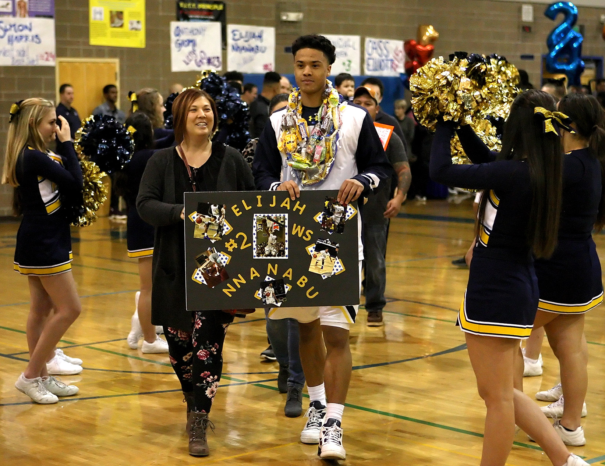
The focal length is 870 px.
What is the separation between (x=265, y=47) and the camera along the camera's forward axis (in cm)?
1464

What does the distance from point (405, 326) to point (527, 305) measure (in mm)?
3299

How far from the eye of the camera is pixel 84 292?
24.4ft

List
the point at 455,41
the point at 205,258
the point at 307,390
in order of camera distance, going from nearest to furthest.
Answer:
the point at 205,258
the point at 307,390
the point at 455,41

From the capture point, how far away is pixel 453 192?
53.5 feet

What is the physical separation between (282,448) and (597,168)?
180 centimetres

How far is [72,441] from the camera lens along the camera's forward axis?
3.84 metres

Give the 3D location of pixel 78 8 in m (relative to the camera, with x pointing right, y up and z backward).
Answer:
(-3.30, 3.31, -12.76)

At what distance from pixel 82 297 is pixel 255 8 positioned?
8600 mm

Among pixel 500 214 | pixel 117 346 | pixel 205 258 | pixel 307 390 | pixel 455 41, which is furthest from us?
pixel 455 41

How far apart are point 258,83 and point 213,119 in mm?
10863

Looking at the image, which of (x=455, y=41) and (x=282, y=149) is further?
(x=455, y=41)

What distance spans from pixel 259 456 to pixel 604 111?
2124 mm

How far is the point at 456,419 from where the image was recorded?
4.16 metres

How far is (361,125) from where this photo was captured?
12.0 ft

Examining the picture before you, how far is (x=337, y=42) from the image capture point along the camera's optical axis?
51.0 feet

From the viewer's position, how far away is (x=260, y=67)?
575 inches

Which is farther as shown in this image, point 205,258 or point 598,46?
point 598,46

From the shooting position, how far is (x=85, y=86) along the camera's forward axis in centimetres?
1306

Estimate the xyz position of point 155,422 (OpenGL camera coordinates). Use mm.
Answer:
(-702, -904, -4121)

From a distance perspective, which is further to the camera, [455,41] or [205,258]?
[455,41]

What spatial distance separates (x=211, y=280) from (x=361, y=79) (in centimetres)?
1270

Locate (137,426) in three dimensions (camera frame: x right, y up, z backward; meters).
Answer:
(-0.78, -0.91, -4.06)
